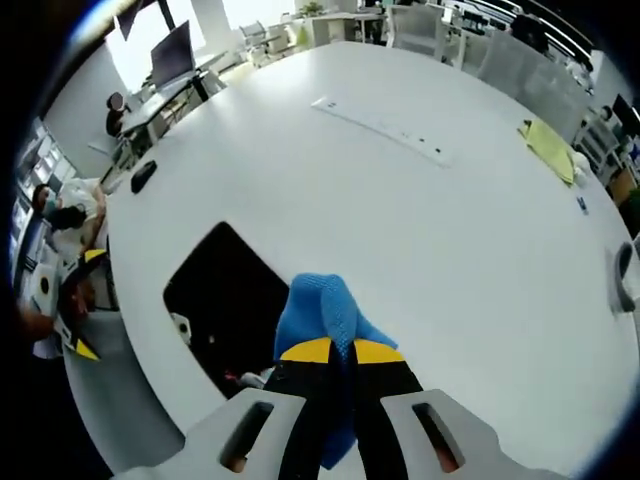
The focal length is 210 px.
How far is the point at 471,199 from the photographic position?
25.2cm

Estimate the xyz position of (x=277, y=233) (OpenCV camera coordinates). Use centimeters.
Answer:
(-7.0, -1.3, 25.8)

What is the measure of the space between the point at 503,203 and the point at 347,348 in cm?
31.7

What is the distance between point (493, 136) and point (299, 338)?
49.9 centimetres

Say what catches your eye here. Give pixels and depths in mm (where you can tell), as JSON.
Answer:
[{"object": "mirror", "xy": [225, 305]}, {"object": "cleaning cloth", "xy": [324, 320], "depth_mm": 114}]

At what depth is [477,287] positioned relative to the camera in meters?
0.206

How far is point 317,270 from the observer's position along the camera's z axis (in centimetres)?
23.4

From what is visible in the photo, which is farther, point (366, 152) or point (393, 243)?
point (366, 152)

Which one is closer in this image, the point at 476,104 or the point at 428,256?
the point at 428,256

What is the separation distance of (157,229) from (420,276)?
17.14 inches

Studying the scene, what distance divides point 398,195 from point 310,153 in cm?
15.2

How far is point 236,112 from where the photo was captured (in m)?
0.410

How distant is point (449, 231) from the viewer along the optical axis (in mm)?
237

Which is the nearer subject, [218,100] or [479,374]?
[479,374]

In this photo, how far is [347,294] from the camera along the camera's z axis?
0.121 meters

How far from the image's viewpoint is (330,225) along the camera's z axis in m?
0.255

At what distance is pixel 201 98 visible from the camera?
61.3 cm

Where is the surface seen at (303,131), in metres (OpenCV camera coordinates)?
(-0.053, -0.201, 0.337)
